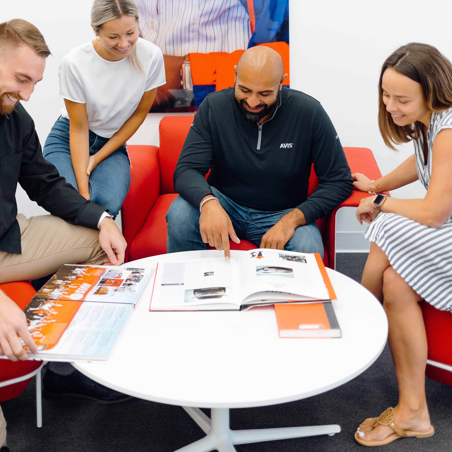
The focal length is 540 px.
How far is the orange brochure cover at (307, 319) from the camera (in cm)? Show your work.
Endpoints: (276, 321), (336, 318)
True size ~ 15.1 cm
Size in pixels = sqrt((336 - 276)**2 + (321 - 318)**2) = 60 px
Distance from the camera = focal length * true size / size in pixels = 540 * 15.1 / 60 = 135.9 cm
